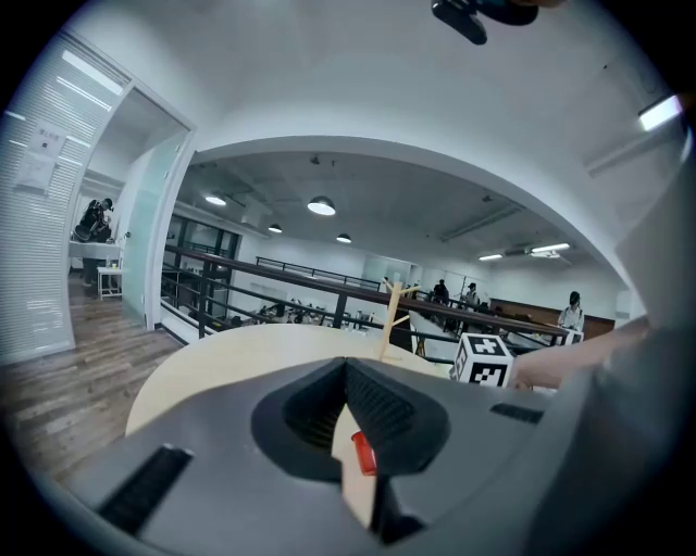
> which one closer to camera, the spot at (249, 189) or the spot at (201, 319)?
the spot at (201, 319)
> The spot at (201, 319) to the spot at (423, 196), how far?
15.6 feet
> In terms of distance from the camera, by what margin does the spot at (216, 206) exceed the spot at (462, 196)?
1.7 feet
> Report the depth value at the spot at (346, 156).
9.2 feet
> Between the spot at (249, 189) and the spot at (346, 156), how far is it?
10.5 feet
> Less than 2 feet from the camera: is that where the spot at (442, 362) is? (Y/N)
N
> how far the spot at (462, 196) from the spot at (216, 206)
20.7 feet
